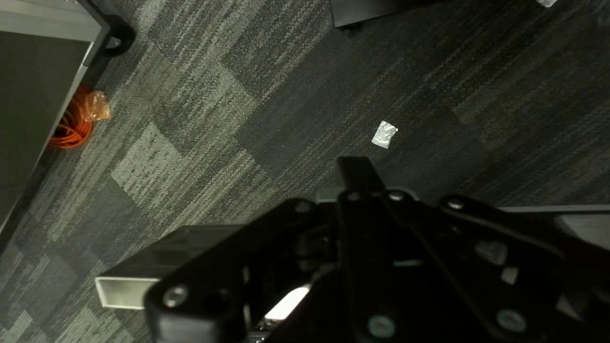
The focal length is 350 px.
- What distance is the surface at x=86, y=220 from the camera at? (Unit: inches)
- roughly 60.9 in
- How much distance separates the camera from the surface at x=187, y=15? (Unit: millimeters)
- roughly 1180 mm
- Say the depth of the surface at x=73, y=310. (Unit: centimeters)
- roughly 171.2 cm
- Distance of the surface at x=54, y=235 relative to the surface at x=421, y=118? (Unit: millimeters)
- roughly 1691 mm
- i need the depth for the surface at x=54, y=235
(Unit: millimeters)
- roughly 1637 mm
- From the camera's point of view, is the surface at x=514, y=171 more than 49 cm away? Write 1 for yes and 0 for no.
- 1
